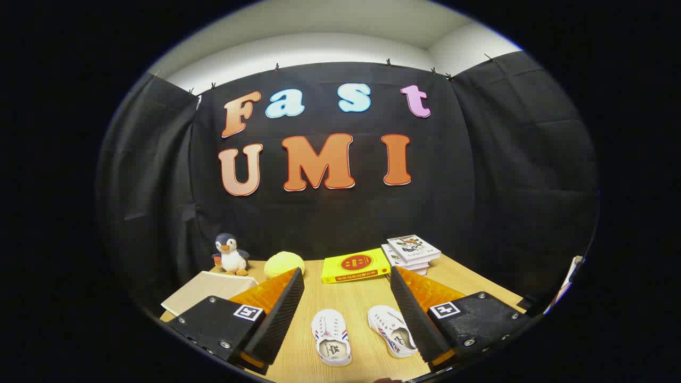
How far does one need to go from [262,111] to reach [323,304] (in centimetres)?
110.6

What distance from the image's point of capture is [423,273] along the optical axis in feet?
1.898

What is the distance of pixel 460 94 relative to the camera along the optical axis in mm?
804

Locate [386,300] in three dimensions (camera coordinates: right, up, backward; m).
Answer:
(0.134, -0.382, -0.468)

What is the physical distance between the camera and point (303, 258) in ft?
2.949

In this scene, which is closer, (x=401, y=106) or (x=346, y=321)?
(x=346, y=321)

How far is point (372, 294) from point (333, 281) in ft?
0.522

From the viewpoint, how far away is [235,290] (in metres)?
0.345

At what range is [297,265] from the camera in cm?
59.7

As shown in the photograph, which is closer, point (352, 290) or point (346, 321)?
point (346, 321)

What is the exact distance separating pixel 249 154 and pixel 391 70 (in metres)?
1.077

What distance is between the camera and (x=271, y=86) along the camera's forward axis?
796 mm

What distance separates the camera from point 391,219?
0.905 meters

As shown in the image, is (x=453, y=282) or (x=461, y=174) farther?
(x=461, y=174)

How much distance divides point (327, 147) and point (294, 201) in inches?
14.21

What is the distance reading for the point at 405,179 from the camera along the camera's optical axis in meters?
0.884

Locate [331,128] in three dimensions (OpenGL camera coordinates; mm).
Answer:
(-74, 414, -832)
